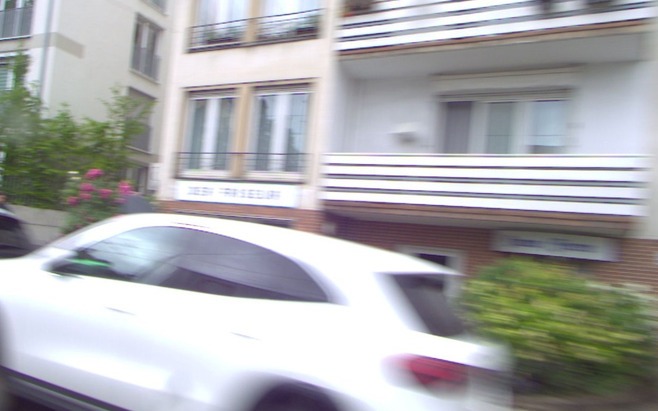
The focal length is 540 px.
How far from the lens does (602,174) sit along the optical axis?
324 inches

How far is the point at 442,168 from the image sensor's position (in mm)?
9274

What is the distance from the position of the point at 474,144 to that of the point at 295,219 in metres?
3.68

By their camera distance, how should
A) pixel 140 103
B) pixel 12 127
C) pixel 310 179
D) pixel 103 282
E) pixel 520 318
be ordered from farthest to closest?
1. pixel 140 103
2. pixel 12 127
3. pixel 310 179
4. pixel 520 318
5. pixel 103 282

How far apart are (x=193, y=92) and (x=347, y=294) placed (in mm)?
10002

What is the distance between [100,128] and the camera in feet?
55.7

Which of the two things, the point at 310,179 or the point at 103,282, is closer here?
the point at 103,282

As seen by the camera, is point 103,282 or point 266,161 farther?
point 266,161

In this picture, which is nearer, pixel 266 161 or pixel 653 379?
pixel 653 379

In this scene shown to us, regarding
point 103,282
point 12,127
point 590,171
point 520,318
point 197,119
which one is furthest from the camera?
point 12,127

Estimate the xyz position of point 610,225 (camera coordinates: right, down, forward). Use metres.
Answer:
(4.00, 0.28, 8.09)

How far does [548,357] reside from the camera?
19.9 ft

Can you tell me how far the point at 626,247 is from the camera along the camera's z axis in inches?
352

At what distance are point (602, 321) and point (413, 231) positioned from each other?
447 centimetres

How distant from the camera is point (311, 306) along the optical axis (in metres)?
4.25

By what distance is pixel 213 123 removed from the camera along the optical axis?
11.6 m

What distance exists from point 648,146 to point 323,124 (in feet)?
17.4

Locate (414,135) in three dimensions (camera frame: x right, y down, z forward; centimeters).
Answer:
(163, -129, 1064)

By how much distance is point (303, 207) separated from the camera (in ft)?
33.7

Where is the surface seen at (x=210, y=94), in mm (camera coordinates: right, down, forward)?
(-2607, -2328, 11670)

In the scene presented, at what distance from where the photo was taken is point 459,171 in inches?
360

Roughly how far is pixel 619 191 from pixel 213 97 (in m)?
7.84

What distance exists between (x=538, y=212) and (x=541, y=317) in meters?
2.87
